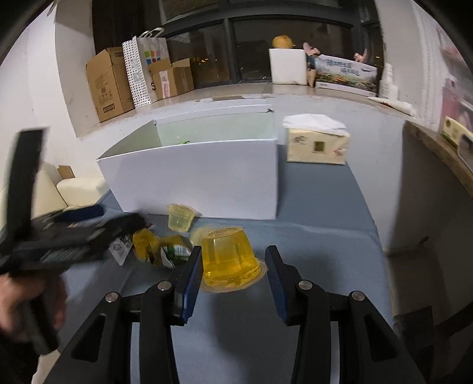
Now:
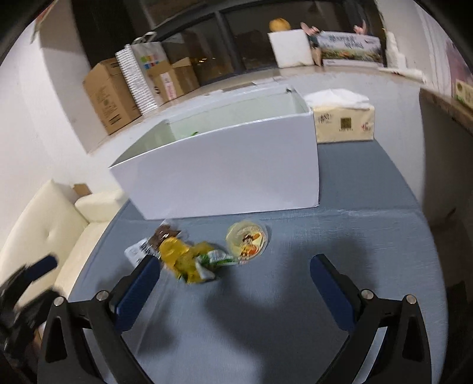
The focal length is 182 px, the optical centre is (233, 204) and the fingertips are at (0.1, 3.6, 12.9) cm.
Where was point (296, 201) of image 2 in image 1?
[256, 212]
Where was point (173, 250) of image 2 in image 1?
[144, 239]
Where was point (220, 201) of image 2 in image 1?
[189, 204]
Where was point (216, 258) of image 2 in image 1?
[180, 252]
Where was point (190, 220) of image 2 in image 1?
[161, 217]
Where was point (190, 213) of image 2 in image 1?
[162, 211]
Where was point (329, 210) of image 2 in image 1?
[285, 223]
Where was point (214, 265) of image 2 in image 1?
[178, 258]
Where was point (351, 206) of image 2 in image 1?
[307, 222]
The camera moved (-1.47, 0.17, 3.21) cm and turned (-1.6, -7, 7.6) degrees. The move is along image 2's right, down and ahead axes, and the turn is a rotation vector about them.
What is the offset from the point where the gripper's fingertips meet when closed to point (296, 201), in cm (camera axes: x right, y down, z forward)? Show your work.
Same point in image 1: (256, 212)
Lens distortion: too large to triangulate
Depth by eye ~ 20.8 cm
Right of the camera ~ 7.6 cm
Down from the camera ~ -0.3 cm
From the fingertips = (right, down, depth) - fingertips = (7.6, -0.3, 20.8) - (0.1, 3.6, 12.9) = (7.5, -3.9, 7.9) cm
Between the fingers? no
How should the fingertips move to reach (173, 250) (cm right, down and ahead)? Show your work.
Same point in image 1: (144, 239)
Lens distortion: too large to triangulate
Depth by eye ~ 19.1 cm
Right of the camera ~ -6.6 cm
Down from the camera ~ 5.2 cm
From the fingertips = (right, down, depth) - fingertips = (-6.6, 5.2, 19.1) - (0.1, 3.6, 12.9) = (-6.7, 1.6, 6.2) cm
Between the fingers? no
